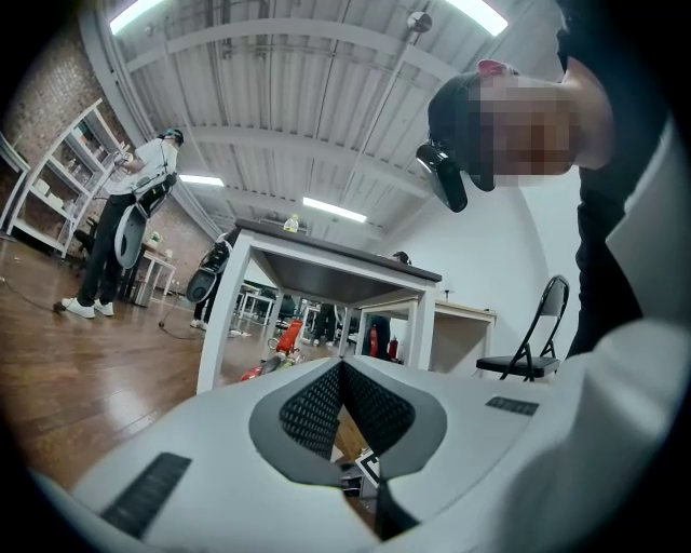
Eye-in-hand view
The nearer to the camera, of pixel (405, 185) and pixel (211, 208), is pixel (405, 185).
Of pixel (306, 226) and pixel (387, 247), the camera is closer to pixel (387, 247).
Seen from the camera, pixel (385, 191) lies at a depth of 3.06 m.
